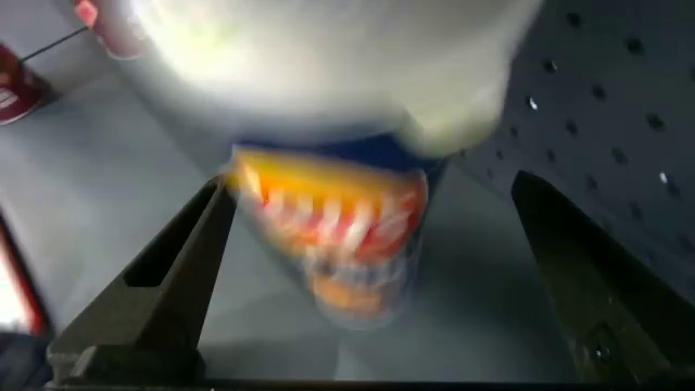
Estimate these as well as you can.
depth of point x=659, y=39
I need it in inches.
5.4 in

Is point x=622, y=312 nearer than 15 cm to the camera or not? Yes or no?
yes

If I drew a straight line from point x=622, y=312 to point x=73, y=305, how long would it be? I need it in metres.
0.302 m

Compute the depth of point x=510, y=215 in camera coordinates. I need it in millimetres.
252 mm

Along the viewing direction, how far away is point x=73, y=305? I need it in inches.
9.6 in

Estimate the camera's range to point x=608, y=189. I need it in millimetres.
194 mm

